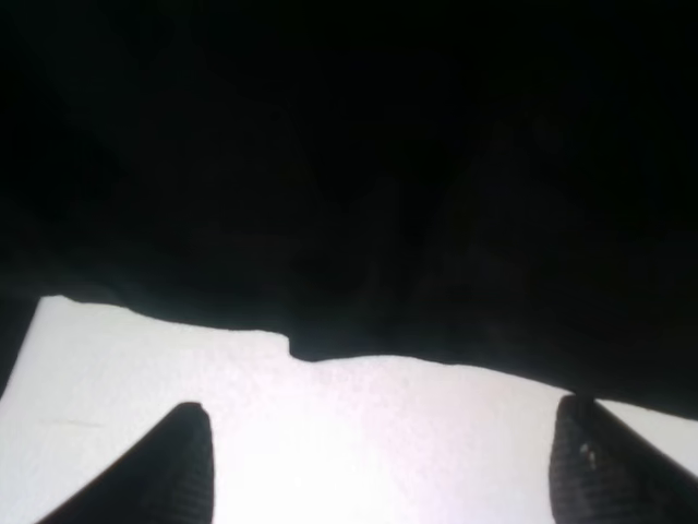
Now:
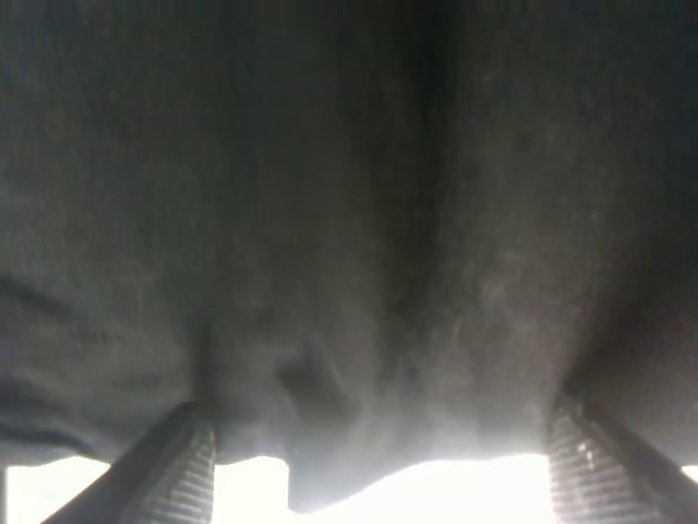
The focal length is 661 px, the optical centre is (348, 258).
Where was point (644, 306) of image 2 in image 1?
[575, 240]
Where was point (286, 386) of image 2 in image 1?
[290, 264]
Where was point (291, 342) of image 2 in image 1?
[305, 226]
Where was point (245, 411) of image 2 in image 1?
[252, 279]
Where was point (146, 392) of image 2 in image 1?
[173, 248]
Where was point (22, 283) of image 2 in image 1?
[99, 132]
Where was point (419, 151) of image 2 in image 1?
[442, 87]
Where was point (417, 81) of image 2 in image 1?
[453, 33]
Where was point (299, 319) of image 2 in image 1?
[316, 207]
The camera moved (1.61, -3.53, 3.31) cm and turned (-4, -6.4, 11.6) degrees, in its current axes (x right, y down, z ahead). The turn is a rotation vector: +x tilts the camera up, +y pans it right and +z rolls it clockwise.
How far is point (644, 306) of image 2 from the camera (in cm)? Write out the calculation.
Same point in image 1: (575, 240)
Lens distortion: small
Corrected for the turn = (575, 240) rotated by (4, 6.4, -11.6) degrees = (649, 136)
Shift in y = 136 − 306 = -170 px
Pixels from centre = 136 − 258 = -122 px
Depth = (focal length × move down − pixels from centre × move ahead) / shift = (661 × (-3.53) − (-122) × 3.31) / (-170) = (-2333.33 − (-403.82)) / (-170) = -1929.51 / (-170) = 11.4 cm
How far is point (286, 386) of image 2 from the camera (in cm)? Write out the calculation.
Same point in image 1: (290, 264)
Lens distortion: small
Corrected for the turn = (290, 264) rotated by (4, 6.4, -11.6) degrees = (361, 222)
Shift in y = 222 − 386 = -164 px
Pixels from centre = 222 − 258 = -36 px
Depth = (focal length × move down − pixels from centre × move ahead) / shift = (661 × (-3.53) − (-36) × 3.31) / (-164) = (-2333.33 − (-119.16)) / (-164) = -2214.17 / (-164) = 13.5 cm
